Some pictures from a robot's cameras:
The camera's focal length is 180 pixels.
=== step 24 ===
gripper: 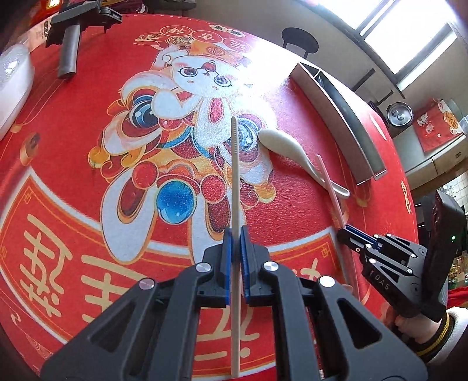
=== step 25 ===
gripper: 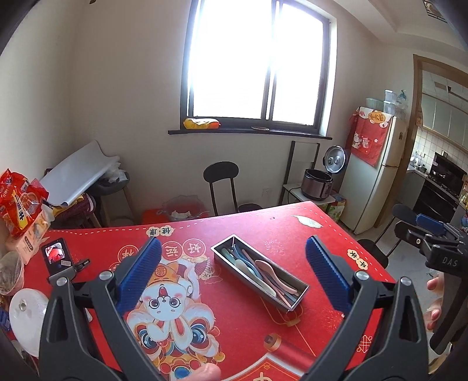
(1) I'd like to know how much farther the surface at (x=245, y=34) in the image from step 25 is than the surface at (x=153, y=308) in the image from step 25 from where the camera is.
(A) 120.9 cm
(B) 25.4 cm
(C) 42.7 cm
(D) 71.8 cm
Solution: D
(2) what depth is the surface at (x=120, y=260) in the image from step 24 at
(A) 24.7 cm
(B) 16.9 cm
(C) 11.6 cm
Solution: C
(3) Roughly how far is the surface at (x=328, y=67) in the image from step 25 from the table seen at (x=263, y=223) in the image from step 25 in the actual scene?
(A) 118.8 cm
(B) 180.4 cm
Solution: B
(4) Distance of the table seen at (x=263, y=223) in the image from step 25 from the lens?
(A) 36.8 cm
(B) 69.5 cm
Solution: B
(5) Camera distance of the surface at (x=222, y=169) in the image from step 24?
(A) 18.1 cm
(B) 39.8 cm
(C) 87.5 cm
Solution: A
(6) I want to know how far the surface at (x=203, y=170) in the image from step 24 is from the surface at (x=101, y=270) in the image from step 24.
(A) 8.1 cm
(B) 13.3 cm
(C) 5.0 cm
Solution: B
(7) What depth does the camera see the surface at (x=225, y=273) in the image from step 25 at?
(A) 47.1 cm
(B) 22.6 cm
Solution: A
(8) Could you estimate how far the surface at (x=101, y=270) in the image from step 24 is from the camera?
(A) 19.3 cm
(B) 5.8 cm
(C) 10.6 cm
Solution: C
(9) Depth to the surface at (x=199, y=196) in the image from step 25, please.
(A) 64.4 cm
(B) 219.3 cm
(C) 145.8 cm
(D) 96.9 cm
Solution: C
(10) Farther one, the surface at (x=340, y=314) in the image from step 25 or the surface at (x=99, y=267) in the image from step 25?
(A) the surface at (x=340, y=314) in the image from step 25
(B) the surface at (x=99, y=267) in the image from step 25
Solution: B
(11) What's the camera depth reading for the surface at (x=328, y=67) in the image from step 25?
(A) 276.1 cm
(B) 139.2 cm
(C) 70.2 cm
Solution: B
